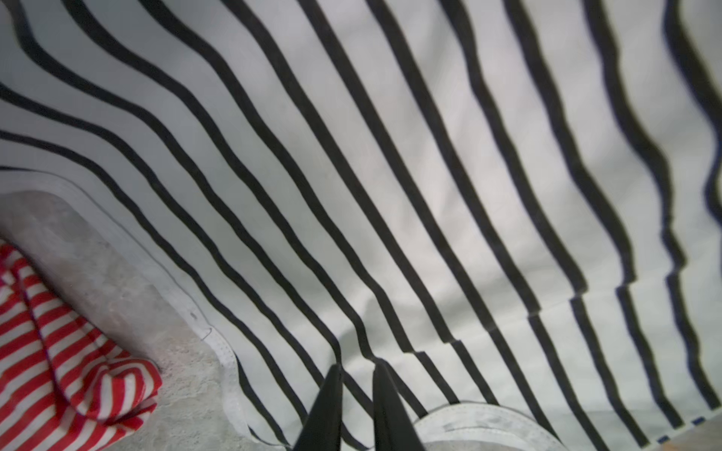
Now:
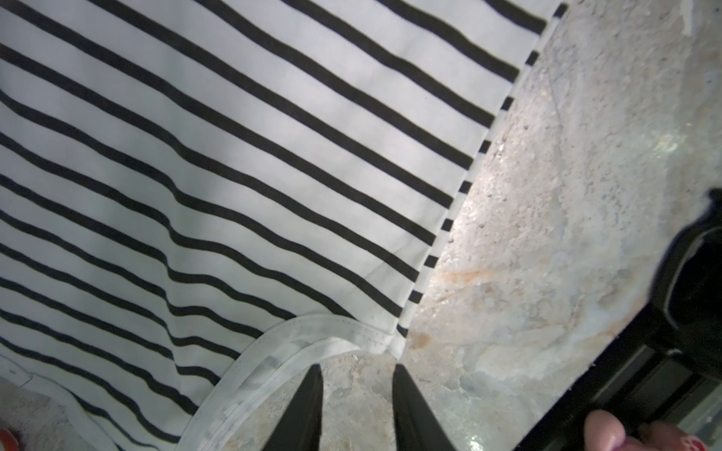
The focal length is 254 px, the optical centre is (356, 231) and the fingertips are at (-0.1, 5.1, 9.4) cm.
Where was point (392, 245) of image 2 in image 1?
[632, 403]
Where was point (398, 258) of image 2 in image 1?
[632, 418]
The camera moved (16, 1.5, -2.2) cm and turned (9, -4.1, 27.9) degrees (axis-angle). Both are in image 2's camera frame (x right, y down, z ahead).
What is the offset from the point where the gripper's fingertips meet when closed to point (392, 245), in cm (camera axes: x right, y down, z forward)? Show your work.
Same point in image 1: (632, 403)
Lens distortion: small
Corrected for the turn = (632, 403) rotated by (-9, 4.1, -27.9) degrees = (773, 295)
Disparity in x = 773 − 392 = 381 px
Pixels from centre = 773 − 356 = 417 px
Depth = (focal length × move right − pixels from centre × move ahead) ÷ disparity = (254 × 16 − 417 × (-2.2)) ÷ 381 = (4064 − (-917.4)) ÷ 381 = 4981.4 ÷ 381 = 13.1 cm
Right of the camera = (x − centre x) × depth ÷ focal length = (392 − 356) × 13.1 ÷ 254 = 1.9 cm
Down from the camera = (y − centre y) × depth ÷ focal length = (245 − 231) × 13.1 ÷ 254 = 0.7 cm
From the fingertips = (right, down, depth) − fingertips = (1.9, 0.7, 13.1) − (-0.1, 5.1, 9.4) = (2.0, -4.4, 3.7) cm
Is that point where the fingertips would close? no
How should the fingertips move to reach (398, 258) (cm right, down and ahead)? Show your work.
Same point in image 1: (632, 418)
Lens distortion: small
Corrected for the turn = (632, 418) rotated by (-9, 4.1, -27.9) degrees = (786, 312)
Disparity in x = 786 − 398 = 388 px
Pixels from centre = 786 − 356 = 430 px
Depth = (focal length × move right − pixels from centre × move ahead) ÷ disparity = (254 × 16 − 430 × (-2.2)) ÷ 388 = (4064 − (-946)) ÷ 388 = 5010 ÷ 388 = 12.9 cm
Right of the camera = (x − centre x) × depth ÷ focal length = (398 − 356) × 12.9 ÷ 254 = 2.1 cm
Down from the camera = (y − centre y) × depth ÷ focal length = (258 − 231) × 12.9 ÷ 254 = 1.4 cm
From the fingertips = (right, down, depth) − fingertips = (2.1, 1.4, 12.9) − (-0.1, 5.1, 9.4) = (2.2, -3.7, 3.5) cm
Is that point where the fingertips would close? no
